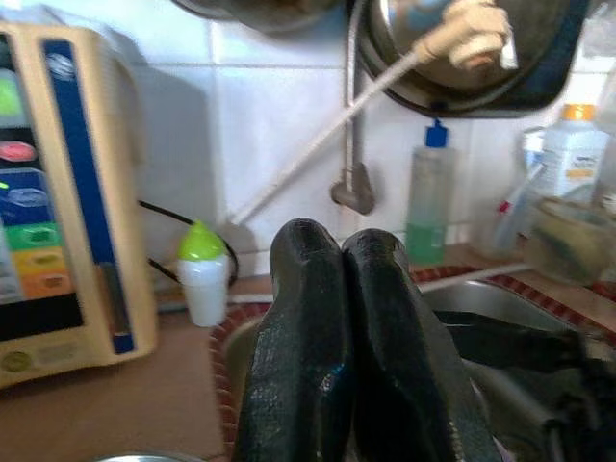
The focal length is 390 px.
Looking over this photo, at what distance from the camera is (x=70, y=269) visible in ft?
0.981

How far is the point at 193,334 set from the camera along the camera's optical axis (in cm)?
41.5

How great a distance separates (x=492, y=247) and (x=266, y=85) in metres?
0.411

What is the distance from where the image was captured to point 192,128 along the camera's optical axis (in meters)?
0.457

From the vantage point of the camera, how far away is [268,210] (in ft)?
1.699

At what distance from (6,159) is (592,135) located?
2.342ft

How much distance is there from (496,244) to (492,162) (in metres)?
0.144

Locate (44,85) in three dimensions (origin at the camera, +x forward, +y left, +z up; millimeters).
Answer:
(259, 178, 99)

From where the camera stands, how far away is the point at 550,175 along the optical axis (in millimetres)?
603

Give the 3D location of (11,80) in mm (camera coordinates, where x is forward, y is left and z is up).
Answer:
(251, 194, 99)

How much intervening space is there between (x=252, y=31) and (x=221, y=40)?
0.038 m

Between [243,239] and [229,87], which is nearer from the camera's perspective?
[229,87]

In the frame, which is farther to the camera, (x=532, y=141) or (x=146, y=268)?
(x=532, y=141)

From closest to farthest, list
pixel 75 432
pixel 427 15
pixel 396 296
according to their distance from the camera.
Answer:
pixel 396 296, pixel 75 432, pixel 427 15

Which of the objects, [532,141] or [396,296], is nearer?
[396,296]

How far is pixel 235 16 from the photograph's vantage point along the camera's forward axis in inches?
15.62

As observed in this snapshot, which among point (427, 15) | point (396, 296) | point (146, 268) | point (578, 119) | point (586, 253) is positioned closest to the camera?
point (396, 296)

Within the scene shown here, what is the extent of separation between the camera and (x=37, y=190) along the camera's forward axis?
275 millimetres

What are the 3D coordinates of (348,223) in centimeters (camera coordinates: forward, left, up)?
(57.3, -5.7, 1.3)

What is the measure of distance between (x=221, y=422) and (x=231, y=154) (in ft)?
0.994

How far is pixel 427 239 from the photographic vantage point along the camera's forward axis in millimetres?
568

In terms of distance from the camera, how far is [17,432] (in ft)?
0.978
